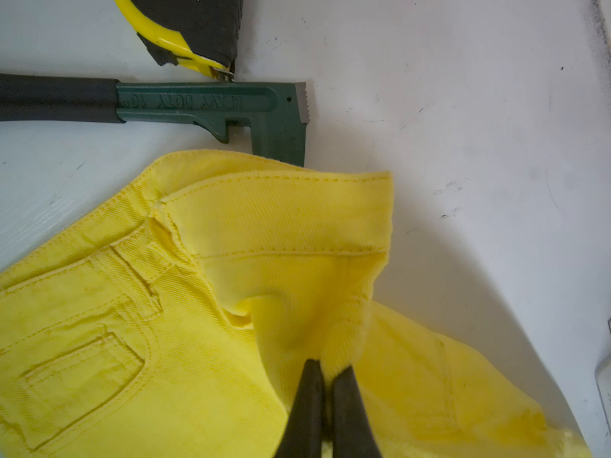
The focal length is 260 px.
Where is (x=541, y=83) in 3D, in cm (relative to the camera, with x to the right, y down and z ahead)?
(24.4, -14.1, 24.2)

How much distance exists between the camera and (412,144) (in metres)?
0.221

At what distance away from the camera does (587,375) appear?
0.321 meters

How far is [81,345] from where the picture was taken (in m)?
0.189

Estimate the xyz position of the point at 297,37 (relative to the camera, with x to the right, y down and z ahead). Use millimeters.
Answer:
(-5, -133, 191)

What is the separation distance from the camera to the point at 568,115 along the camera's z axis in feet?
0.838

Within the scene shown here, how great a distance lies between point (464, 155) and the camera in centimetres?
23.4

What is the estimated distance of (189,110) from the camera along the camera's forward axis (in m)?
0.168

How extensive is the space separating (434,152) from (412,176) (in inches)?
1.19

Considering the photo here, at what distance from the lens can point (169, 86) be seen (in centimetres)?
16.8

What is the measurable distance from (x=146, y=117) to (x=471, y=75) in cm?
26.8

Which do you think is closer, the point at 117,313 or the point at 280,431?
the point at 117,313

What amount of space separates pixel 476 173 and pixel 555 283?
0.589 feet

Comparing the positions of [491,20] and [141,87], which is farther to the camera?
[491,20]

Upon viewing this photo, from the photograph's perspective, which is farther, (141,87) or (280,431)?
(280,431)

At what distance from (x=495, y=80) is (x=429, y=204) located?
0.431 ft

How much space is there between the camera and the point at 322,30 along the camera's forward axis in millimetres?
193

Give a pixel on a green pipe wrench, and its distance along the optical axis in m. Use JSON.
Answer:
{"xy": [199, 105], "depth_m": 0.173}
